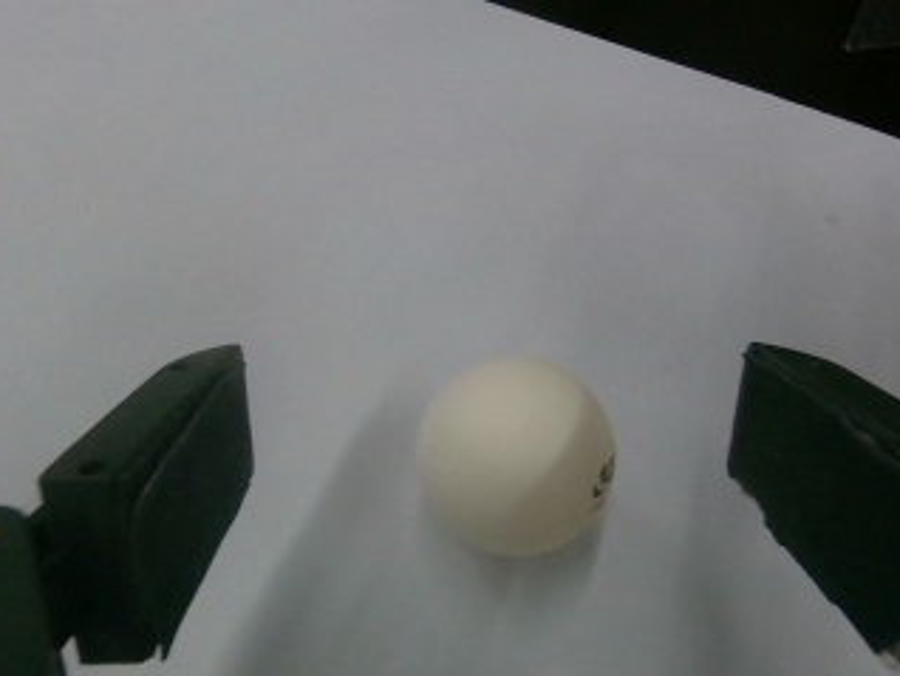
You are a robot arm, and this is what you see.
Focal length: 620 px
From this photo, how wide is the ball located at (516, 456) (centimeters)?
About 3.7 centimetres, judging by the image.
